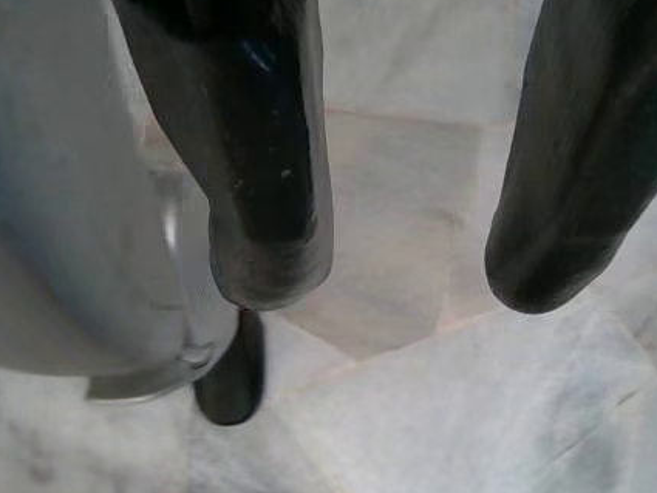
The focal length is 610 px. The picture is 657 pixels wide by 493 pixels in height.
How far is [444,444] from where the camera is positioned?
59.0 cm

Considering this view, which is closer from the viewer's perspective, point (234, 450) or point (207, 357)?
point (207, 357)

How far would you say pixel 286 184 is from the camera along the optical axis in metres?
0.07

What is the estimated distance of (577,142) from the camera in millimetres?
65

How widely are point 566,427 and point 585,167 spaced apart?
602mm

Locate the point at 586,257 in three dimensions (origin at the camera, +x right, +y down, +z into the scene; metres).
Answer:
(0.034, 0.001, 0.080)

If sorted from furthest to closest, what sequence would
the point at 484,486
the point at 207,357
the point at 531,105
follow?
1. the point at 484,486
2. the point at 207,357
3. the point at 531,105

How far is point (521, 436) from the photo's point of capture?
1.942ft

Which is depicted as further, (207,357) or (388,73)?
(388,73)

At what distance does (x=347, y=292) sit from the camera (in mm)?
613

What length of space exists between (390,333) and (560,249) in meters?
0.54

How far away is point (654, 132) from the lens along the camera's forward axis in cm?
5.9

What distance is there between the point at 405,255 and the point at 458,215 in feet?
0.23

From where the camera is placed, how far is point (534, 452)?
0.59m

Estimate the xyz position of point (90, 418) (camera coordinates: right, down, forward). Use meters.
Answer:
(-0.233, 0.169, 0.595)

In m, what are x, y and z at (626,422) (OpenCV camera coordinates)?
(0.306, 0.181, 0.596)

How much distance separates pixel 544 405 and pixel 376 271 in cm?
21.9

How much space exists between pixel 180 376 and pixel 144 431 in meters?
0.38

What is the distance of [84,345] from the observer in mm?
187

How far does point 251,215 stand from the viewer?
2.77 inches

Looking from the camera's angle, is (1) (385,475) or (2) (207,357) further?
(1) (385,475)

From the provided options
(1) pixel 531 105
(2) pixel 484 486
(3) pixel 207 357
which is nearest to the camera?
(1) pixel 531 105

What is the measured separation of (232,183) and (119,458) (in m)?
0.60
